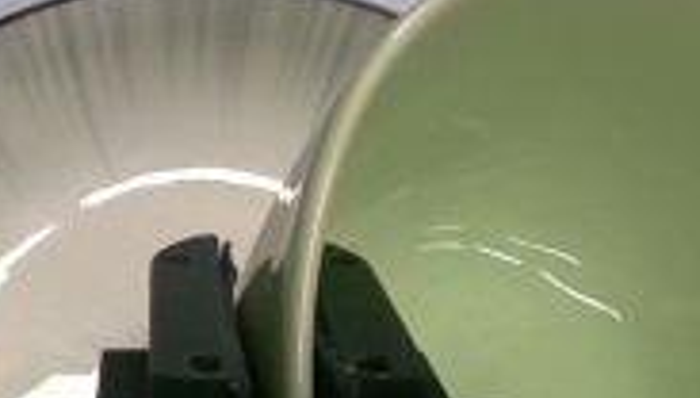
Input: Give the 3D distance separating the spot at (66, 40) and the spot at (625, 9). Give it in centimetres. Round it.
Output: 10 centimetres
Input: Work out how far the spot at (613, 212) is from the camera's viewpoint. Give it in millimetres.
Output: 138 millimetres
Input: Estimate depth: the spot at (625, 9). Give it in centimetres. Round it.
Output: 11 centimetres
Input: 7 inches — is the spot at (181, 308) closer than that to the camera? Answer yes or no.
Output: yes
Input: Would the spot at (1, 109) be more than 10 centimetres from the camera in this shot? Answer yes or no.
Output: yes
